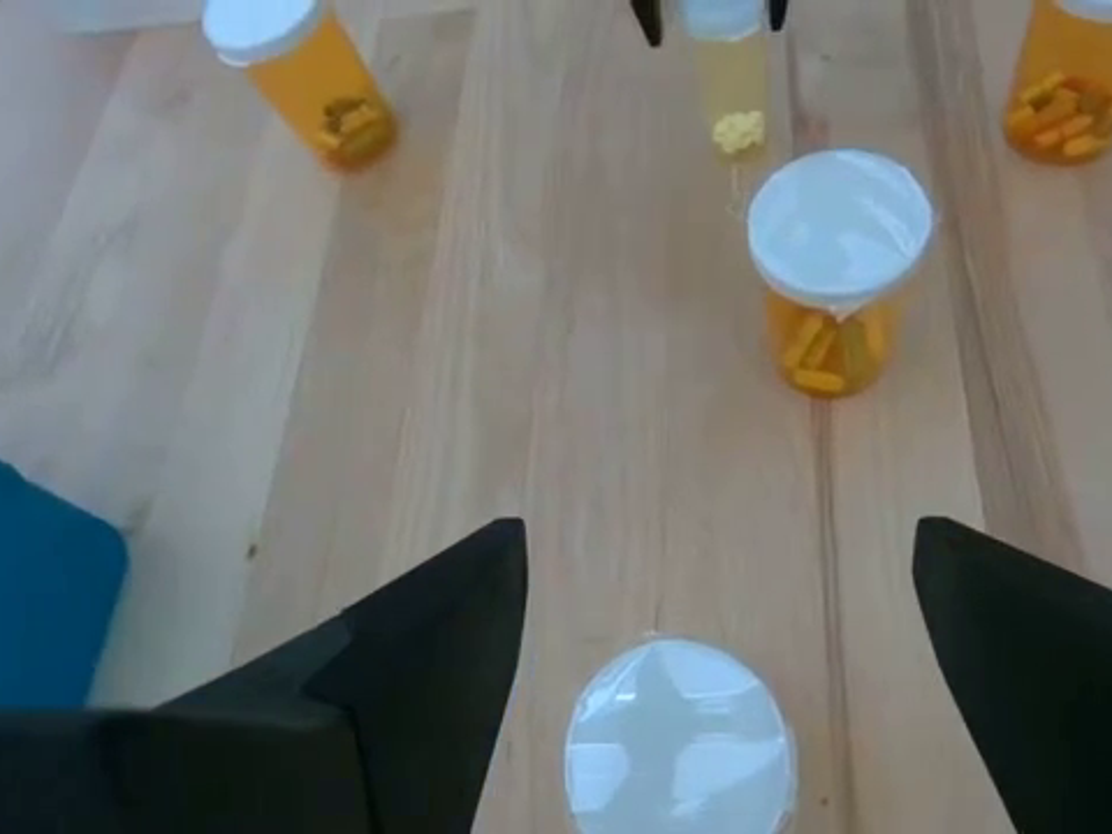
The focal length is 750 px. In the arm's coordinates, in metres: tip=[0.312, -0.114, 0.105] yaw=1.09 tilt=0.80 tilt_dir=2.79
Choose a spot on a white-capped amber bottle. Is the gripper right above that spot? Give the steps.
White-capped amber bottle: pixel (839, 209)
Spot straight below the gripper: (748, 665)
Error right in the picture ~ 0.029 m
Error up in the picture ~ 0.100 m
Picture right, in the arm's axes = (cos(yaw), sin(yaw)) = (cos(1.09), sin(1.09)) = (0.462, 0.887)
Picture up, in the arm's axes = (-sin(yaw), cos(yaw)) = (-0.887, 0.462)
Move = error right * picture right + error up * picture up = 0.029 * (0.462, 0.887) + 0.100 * (-0.887, 0.462) = (-0.075, 0.072) m
Goal = tip + move = (0.312, -0.114) + (-0.075, 0.072) = (0.237, -0.042) m
Length of the move = sqrt((-0.075)**2 + 0.072**2) = 0.104 m
Lined up (within 0.02 m)? 0.104 >= 0.02, so no
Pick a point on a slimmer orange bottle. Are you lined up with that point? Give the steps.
Slimmer orange bottle: pixel (276, 38)
Spot straight below the gripper: (748, 665)
Error right in the picture ~ -0.149 m
Error up in the picture ~ 0.200 m
Picture right, in the arm's axes = (cos(yaw), sin(yaw)) = (cos(1.09), sin(1.09)) = (0.462, 0.887)
Picture up, in the arm's axes = (-sin(yaw), cos(yaw)) = (-0.887, 0.462)
Move = error right * picture right + error up * picture up = -0.149 * (0.462, 0.887) + 0.200 * (-0.887, 0.462) = (-0.246, -0.040) m
Goal = tip + move = (0.312, -0.114) + (-0.246, -0.040) = (0.066, -0.154) m
Length of the move = sqrt((-0.246)**2 + (-0.040)**2) = 0.249 m
Lined up (within 0.02 m)? 0.249 >= 0.02, so no
